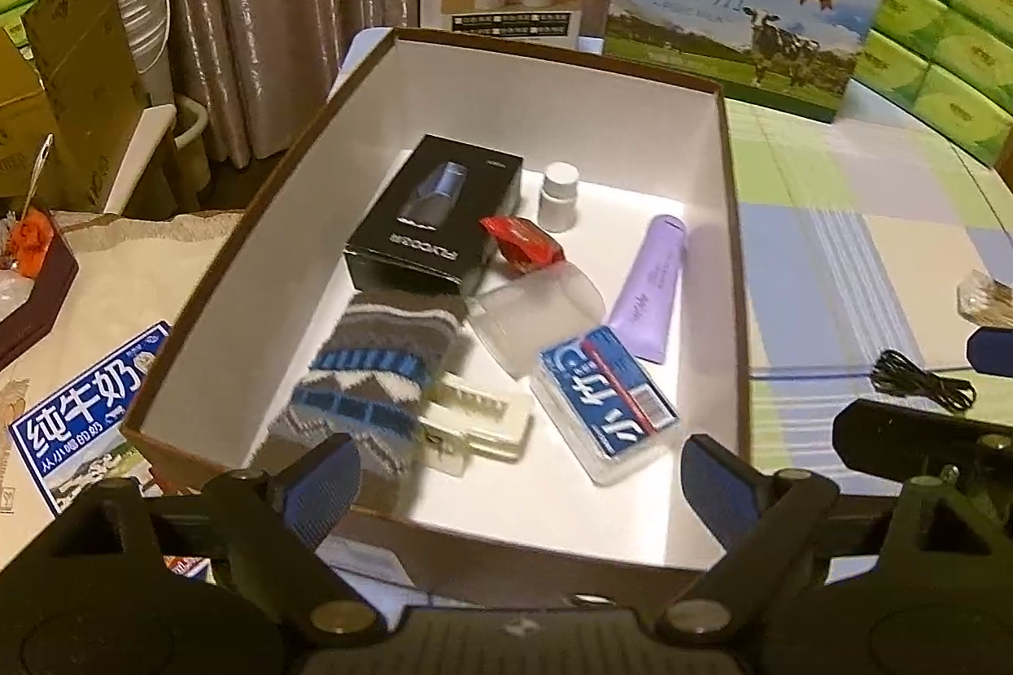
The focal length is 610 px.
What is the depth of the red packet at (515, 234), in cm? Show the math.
Physical size ≈ 4.6 cm
Opposite edges: (495, 215), (547, 266)
Apparent size = √((547 − 495)² + (266 − 215)²) = 73 px
Distance from the camera = focal length × physical size / apparent size = 610 × 4.6 / 73 = 38.4 cm
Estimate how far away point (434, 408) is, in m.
0.31
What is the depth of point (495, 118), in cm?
44.5
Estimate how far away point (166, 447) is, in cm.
19.3
